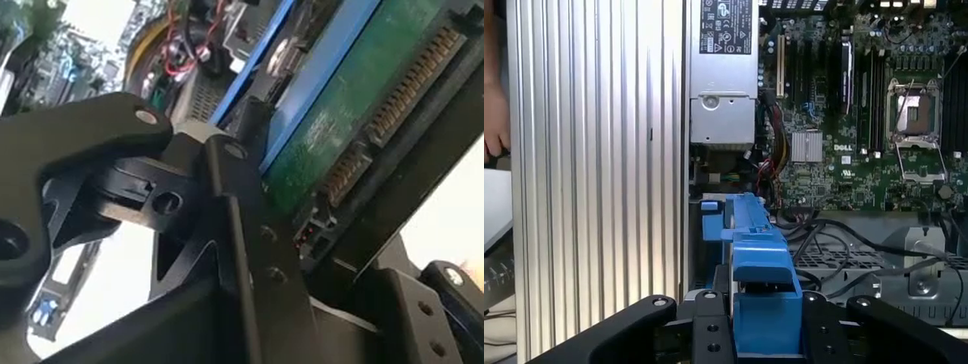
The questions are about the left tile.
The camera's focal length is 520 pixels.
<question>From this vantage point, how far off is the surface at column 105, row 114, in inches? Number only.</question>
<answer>4.1</answer>
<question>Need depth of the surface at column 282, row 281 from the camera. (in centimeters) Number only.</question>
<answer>8.4</answer>
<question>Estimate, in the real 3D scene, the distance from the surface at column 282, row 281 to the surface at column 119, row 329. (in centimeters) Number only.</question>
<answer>2.6</answer>
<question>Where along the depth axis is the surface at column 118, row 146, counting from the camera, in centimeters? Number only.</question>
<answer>10.0</answer>
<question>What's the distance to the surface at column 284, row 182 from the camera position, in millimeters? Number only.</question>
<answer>119</answer>
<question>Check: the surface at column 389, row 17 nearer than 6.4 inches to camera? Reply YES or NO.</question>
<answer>YES.</answer>
